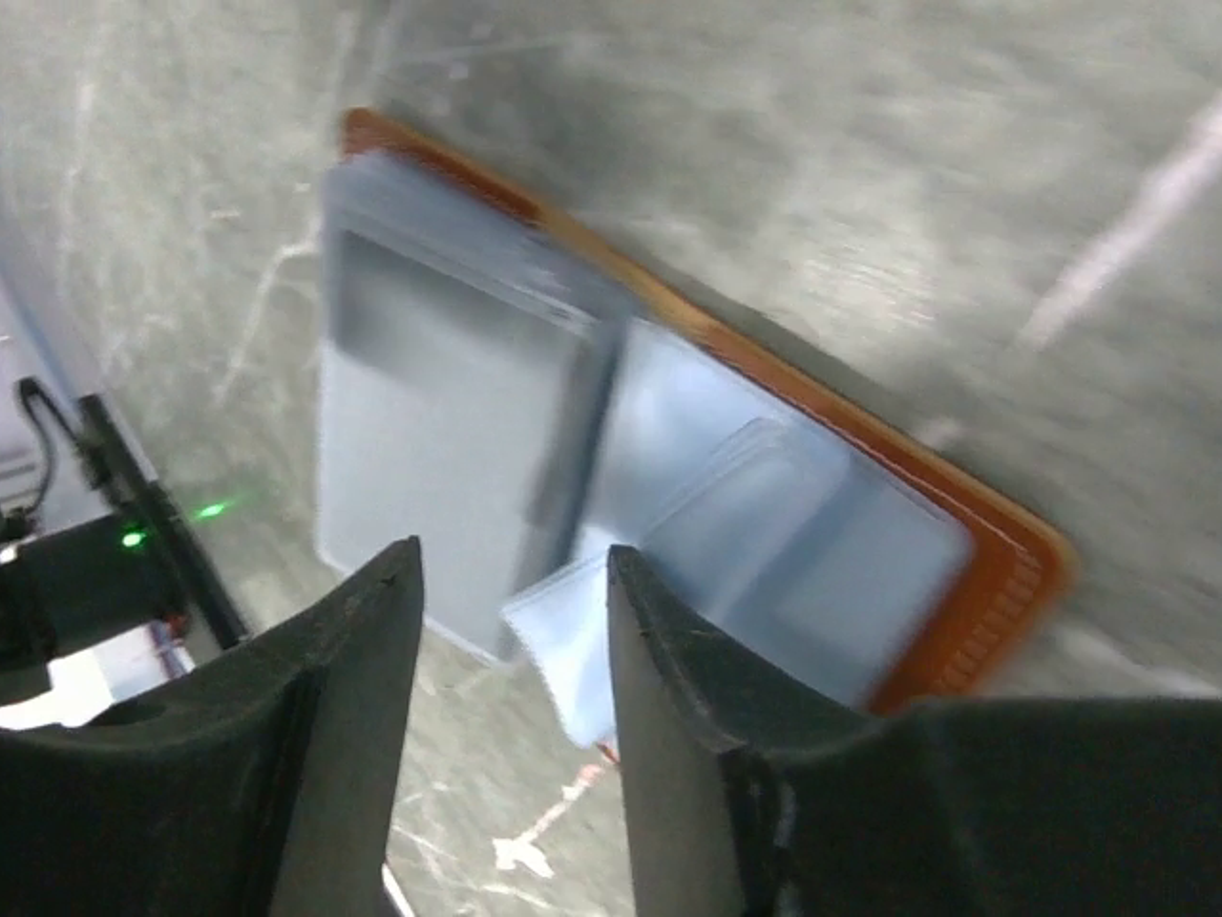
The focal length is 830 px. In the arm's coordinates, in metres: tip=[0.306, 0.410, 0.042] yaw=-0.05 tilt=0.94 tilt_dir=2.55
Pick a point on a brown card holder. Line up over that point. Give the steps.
Brown card holder: pixel (1014, 577)
Spot straight below the gripper: (564, 535)
Error right in the image ~ 0.072 m
Error up in the image ~ 0.022 m, after correcting for the viewing angle (in raw pixels, the point is below the landing spot)
Image right, in the arm's axes = (cos(yaw), sin(yaw)) = (cos(-0.05), sin(-0.05)) = (0.999, -0.050)
Image up, in the arm's axes = (-sin(yaw), cos(yaw)) = (0.050, 0.999)
Move = error right * image right + error up * image up = 0.072 * (0.999, -0.050) + 0.022 * (0.050, 0.999) = (0.073, 0.018) m
New position = tip + move = (0.306, 0.410) + (0.073, 0.018) = (0.379, 0.428) m
Length of the move = sqrt(0.073**2 + 0.018**2) = 0.075 m
Already lined up (within 0.02 m)? 0.075 >= 0.02, so no
